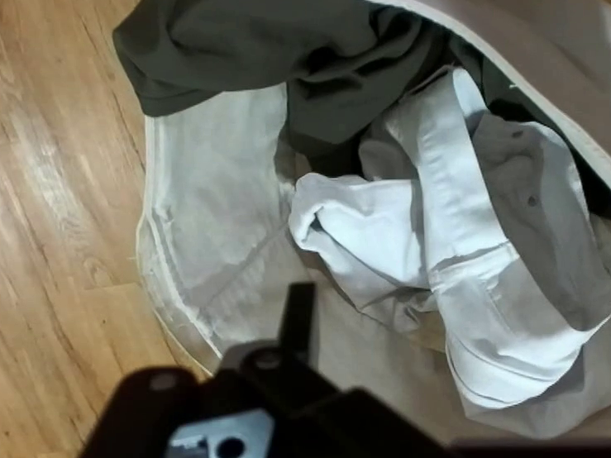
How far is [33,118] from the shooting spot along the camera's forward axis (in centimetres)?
112.2

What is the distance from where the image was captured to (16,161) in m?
1.159

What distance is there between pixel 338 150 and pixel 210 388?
0.445 m

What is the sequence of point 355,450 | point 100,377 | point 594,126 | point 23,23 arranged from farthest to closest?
point 100,377 → point 23,23 → point 594,126 → point 355,450

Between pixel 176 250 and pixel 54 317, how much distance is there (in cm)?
100.6

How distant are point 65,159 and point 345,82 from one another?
2.679 ft

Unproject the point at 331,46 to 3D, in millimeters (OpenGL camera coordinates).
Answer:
(19, 129, -435)

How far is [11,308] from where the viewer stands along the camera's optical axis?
1298 mm

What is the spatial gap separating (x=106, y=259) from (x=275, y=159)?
799 mm

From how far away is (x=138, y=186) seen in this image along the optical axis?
1.176 m

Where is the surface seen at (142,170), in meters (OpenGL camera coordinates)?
(-0.299, 0.107, -1.162)

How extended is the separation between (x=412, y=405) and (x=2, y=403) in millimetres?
1196

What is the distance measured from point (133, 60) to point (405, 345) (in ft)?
1.124

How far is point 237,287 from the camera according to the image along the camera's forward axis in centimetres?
45.8

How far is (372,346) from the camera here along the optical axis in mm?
549

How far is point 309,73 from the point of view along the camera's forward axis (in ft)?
1.502

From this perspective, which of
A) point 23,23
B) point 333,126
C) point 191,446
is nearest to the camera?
point 191,446

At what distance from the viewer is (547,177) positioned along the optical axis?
41.6 cm

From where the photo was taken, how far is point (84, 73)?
3.558 ft

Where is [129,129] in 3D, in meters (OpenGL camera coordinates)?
(-0.312, 0.178, -1.128)

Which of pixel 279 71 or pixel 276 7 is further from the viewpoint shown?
pixel 279 71

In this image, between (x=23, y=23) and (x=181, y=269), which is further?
(x=23, y=23)

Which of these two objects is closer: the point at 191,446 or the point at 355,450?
the point at 355,450
